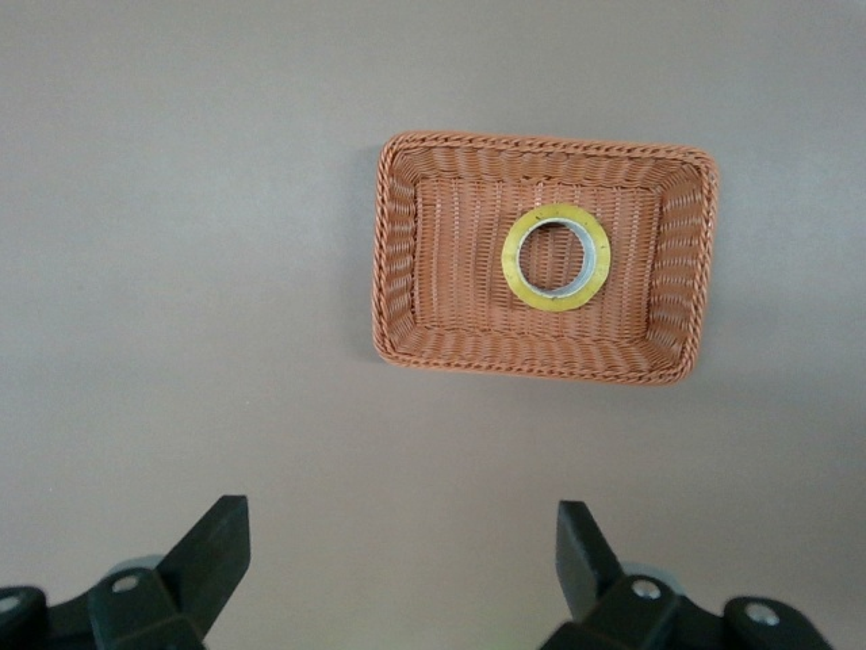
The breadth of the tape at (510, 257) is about 11.5 cm.
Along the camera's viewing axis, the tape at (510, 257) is 55.2 cm out.
